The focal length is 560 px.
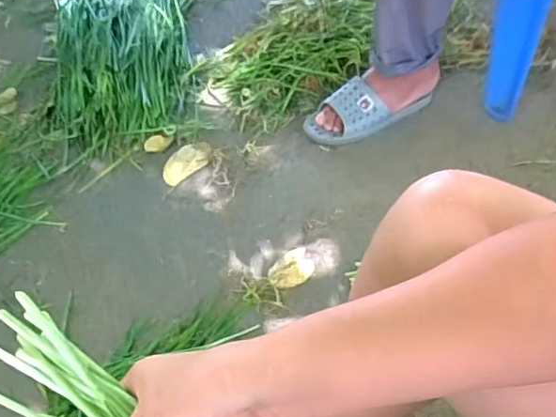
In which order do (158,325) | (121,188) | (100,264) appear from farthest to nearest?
1. (121,188)
2. (100,264)
3. (158,325)

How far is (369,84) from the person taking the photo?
3.495 ft

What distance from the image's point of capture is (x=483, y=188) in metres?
0.341

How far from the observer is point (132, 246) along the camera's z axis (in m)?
0.980

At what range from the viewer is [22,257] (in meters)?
1.010

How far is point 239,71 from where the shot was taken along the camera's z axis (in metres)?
1.242

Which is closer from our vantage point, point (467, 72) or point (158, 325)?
point (158, 325)

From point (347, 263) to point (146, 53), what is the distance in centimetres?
67.6

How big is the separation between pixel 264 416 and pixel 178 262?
0.697 metres

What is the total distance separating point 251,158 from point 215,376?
0.840m

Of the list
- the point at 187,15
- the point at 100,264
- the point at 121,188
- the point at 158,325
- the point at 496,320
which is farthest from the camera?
the point at 187,15

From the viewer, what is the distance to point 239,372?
26.5cm

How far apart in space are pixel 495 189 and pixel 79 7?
1279mm

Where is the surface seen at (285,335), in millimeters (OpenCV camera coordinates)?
(4, 65, 275)

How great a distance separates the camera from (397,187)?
38.23 inches

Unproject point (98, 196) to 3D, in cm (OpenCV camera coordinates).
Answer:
(-33.3, -1.4, 108.2)

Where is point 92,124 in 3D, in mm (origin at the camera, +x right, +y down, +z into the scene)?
(-367, -157, 1182)

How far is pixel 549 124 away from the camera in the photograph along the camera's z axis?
104.6 cm

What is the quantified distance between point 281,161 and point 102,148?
0.358 meters

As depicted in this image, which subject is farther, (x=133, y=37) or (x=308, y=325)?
(x=133, y=37)

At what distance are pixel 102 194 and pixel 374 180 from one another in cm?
50.6

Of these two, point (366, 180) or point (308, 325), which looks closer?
point (308, 325)

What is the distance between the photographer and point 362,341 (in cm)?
26.3
